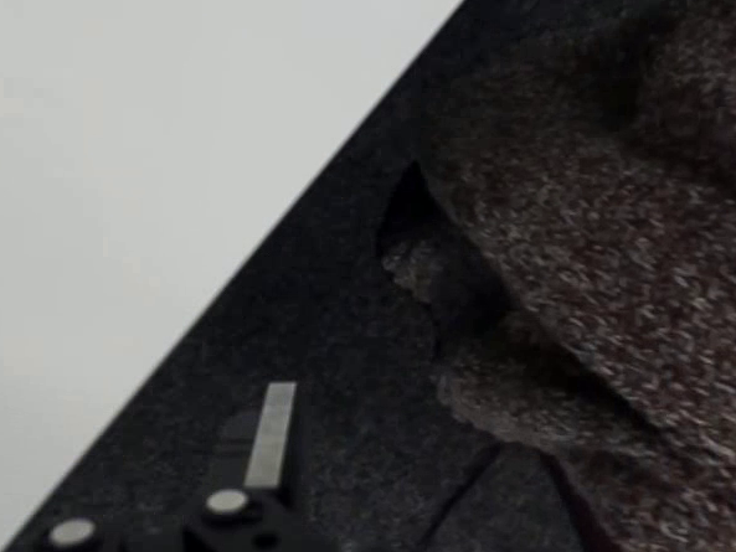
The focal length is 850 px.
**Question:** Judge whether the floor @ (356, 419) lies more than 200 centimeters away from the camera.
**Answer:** no

